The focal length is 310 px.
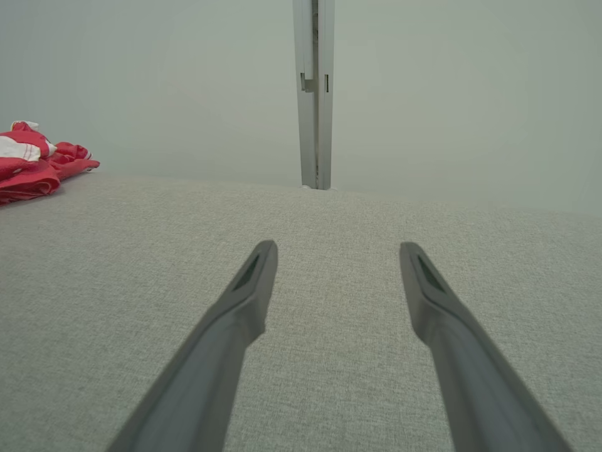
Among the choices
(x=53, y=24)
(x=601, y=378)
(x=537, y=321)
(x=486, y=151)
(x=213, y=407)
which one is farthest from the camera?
(x=53, y=24)

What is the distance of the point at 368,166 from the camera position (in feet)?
2.399

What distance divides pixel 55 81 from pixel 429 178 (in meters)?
0.973

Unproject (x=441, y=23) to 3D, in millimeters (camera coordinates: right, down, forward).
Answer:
(267, -385, 556)

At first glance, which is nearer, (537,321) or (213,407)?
(213,407)

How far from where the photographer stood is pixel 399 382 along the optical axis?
199 mm

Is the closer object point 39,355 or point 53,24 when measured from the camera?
point 39,355

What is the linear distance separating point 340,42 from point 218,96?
30.4 centimetres

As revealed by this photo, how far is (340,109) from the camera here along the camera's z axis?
0.682 meters

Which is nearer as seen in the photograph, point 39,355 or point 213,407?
point 213,407

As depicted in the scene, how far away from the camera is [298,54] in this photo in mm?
650

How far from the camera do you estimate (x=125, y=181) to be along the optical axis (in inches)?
20.56

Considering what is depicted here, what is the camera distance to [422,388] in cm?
19.6

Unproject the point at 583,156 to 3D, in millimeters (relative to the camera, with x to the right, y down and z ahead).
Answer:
(607, -150, 602)

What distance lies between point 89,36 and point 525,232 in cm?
96.6

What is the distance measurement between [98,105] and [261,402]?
0.900 metres

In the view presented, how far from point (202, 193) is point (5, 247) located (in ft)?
0.736

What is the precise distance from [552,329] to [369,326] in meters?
0.147

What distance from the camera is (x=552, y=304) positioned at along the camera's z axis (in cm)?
24.7

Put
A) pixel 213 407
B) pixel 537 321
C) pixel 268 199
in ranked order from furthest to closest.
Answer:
pixel 268 199, pixel 537 321, pixel 213 407

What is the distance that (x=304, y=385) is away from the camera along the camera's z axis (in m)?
0.202

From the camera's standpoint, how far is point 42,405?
20.6cm

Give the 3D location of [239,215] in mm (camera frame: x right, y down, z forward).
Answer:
(-76, -14, 392)
